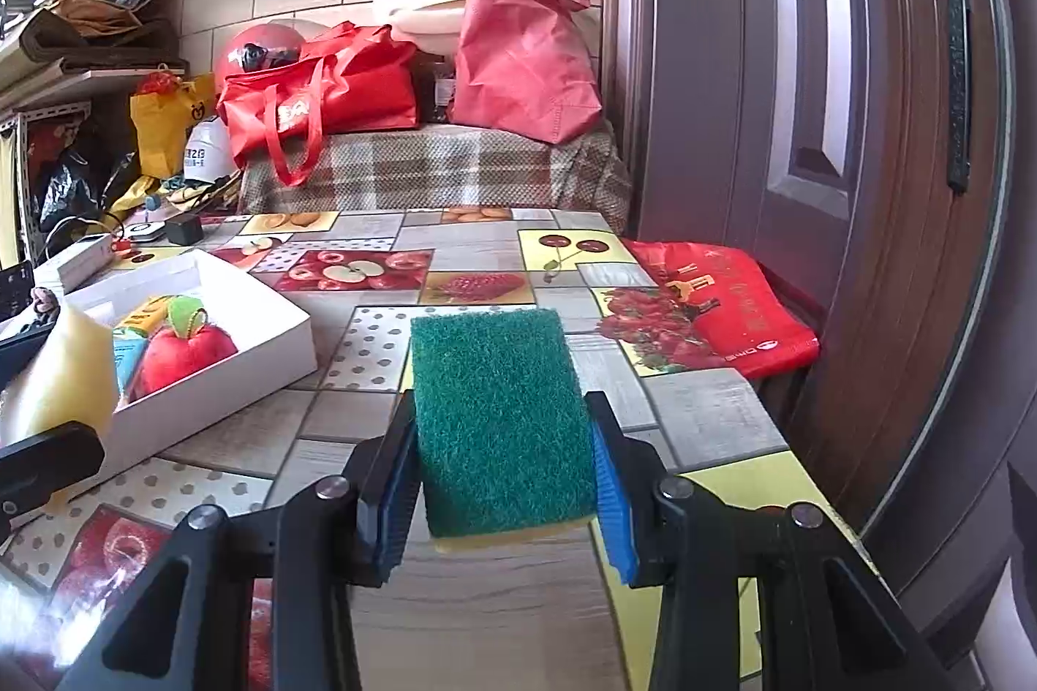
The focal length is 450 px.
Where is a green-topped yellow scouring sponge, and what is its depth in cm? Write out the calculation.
Pixel: (503, 425)
Edges: (417, 429), (587, 415)
Span in the image = sqrt((587 - 417)^2 + (429 - 415)^2) = 171 px
Actual span: about 4.0 cm
Distance = focal length * actual span / span in the image = 450 * 4.0 / 171 = 10.5 cm
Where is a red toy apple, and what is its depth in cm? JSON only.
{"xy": [186, 346], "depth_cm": 22.7}
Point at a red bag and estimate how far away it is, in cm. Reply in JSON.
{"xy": [523, 65], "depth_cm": 68.5}
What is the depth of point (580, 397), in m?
0.107
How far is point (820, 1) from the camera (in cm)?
41.3
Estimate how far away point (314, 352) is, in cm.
29.5
